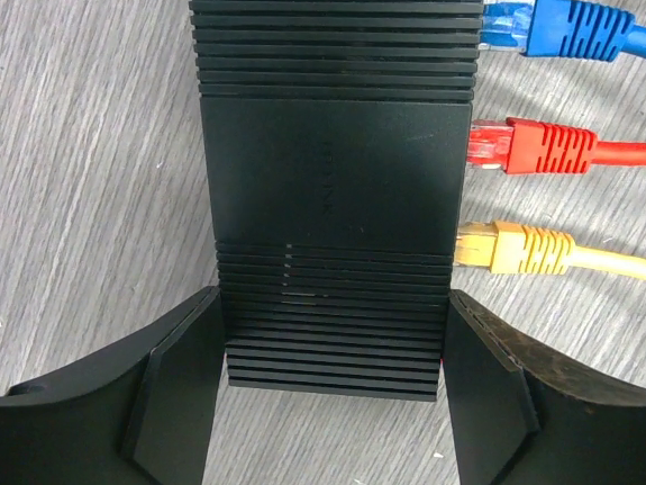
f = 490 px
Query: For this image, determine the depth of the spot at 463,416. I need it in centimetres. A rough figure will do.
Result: 12 centimetres.
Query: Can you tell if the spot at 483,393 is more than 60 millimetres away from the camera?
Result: Yes.
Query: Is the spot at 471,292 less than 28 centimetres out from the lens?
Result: Yes.
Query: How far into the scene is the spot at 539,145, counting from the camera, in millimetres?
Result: About 125 millimetres from the camera.
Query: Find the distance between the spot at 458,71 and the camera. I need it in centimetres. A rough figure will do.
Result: 11 centimetres, roughly.
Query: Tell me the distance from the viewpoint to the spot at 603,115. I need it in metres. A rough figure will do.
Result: The spot at 603,115 sits about 0.16 metres away.
